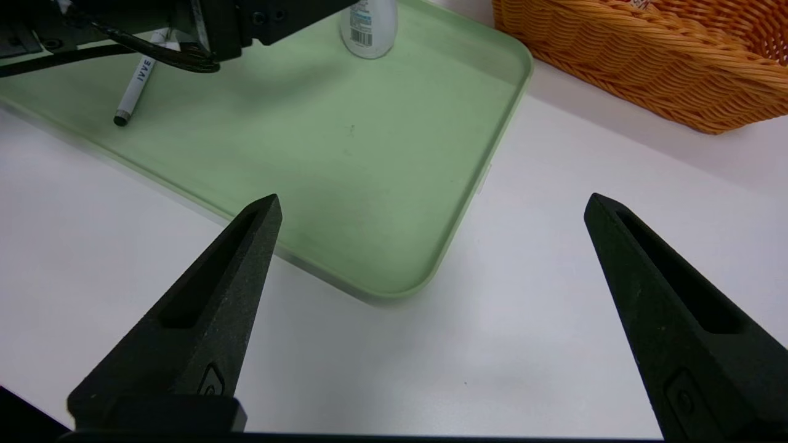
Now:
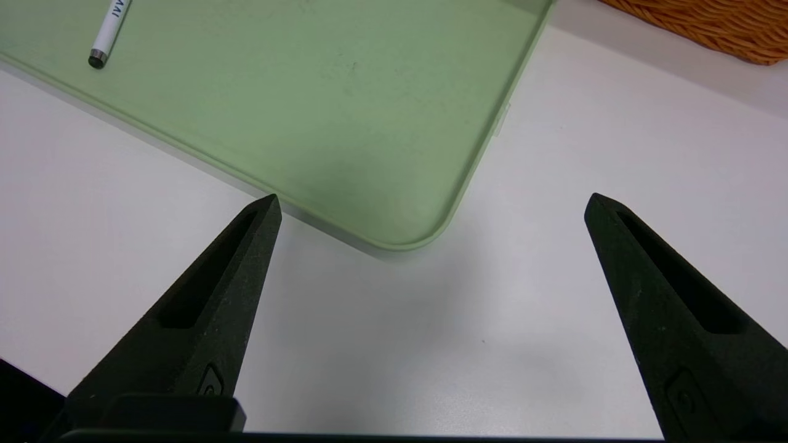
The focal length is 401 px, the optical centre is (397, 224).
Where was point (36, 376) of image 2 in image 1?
[47, 413]
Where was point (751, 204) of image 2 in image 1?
[705, 259]
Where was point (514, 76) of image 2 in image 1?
[495, 140]
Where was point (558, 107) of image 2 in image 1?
[534, 169]
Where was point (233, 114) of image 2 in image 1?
[241, 170]
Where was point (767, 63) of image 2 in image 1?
[714, 133]
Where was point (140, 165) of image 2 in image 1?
[155, 215]
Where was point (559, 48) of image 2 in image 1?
[534, 116]
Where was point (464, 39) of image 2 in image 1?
[450, 107]
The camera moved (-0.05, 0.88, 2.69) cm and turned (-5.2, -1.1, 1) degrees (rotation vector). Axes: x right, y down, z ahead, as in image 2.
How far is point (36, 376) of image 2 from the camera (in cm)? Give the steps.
In image 1: (47, 413)
Lens distortion: small
Without the rotation = (47, 413) rotated by (5.2, 1.1, -1) degrees = (76, 373)
Parallax in x = 76 - 36 = 40 px
Pixels from centre = 76 - 397 = -321 px
Depth = (focal length * move right - pixels from centre * move ahead) / parallax = (401 * (-0.05) - (-321) * 2.69) / 40 = (-20.05 - (-863.49)) / 40 = 843.44 / 40 = 21.1 cm
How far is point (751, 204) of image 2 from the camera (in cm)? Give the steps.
In image 1: (705, 259)
Lens distortion: small
Without the rotation = (705, 259) rotated by (5.2, 1.1, -1) degrees = (717, 217)
Parallax in x = 717 - 751 = -34 px
Pixels from centre = 717 - 397 = 320 px
Depth = (focal length * move right - pixels from centre * move ahead) / parallax = (401 * (-0.05) - 320 * 2.69) / (-34) = (-20.05 - 860.8) / (-34) = -880.85 / (-34) = 25.9 cm
